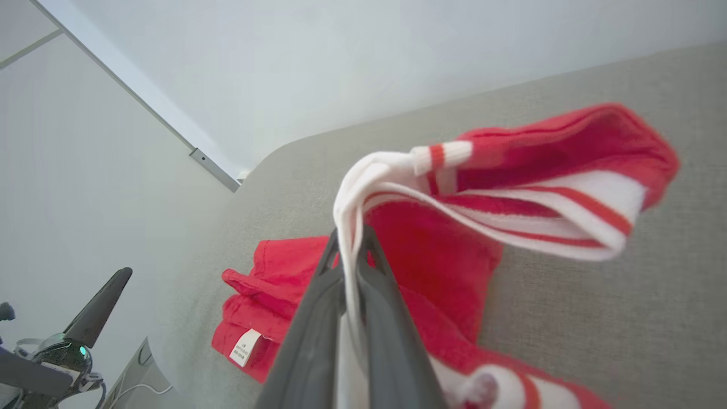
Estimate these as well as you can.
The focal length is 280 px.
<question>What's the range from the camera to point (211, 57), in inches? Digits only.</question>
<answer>30.0</answer>
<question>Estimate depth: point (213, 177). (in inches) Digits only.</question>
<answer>46.0</answer>
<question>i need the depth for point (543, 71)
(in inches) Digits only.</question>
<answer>18.3</answer>
